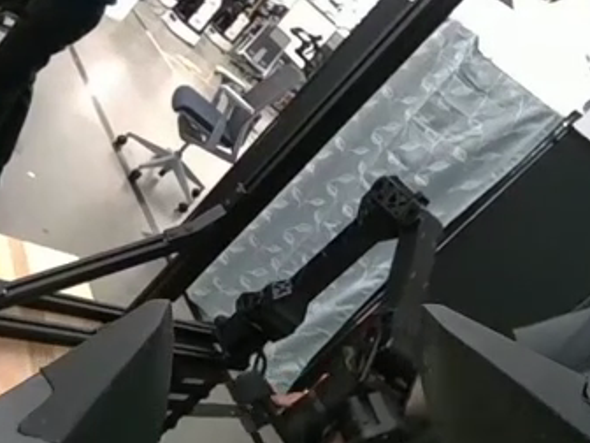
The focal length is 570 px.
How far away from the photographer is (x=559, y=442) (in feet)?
0.224

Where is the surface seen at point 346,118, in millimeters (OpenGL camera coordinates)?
(59, 120, -677)

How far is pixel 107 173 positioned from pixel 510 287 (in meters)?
2.313

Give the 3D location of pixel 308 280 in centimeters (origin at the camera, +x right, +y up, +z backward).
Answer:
(1.8, -9.0, -87.6)

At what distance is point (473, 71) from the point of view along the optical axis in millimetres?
2270

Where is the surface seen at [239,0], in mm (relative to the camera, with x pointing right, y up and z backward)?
(-499, 1956, -5059)

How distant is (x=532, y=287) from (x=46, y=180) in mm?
2254

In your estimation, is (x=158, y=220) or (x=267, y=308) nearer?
(x=267, y=308)

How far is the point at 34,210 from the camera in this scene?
2.495 metres

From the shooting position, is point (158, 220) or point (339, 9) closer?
point (158, 220)

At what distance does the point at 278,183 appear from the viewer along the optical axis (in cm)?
69.7

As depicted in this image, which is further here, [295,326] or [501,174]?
[501,174]

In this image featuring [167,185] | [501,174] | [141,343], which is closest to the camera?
[141,343]

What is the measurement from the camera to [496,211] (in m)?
2.258

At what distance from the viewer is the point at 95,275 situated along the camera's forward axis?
645mm

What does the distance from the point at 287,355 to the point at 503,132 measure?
1335 mm

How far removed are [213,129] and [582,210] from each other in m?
2.161

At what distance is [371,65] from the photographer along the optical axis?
649 millimetres

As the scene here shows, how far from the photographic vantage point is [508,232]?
2230 mm

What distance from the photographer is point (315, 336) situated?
261.2cm

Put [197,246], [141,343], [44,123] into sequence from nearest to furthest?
[141,343] < [197,246] < [44,123]

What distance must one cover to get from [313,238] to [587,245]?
1.153 m

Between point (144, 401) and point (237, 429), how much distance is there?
2547 millimetres
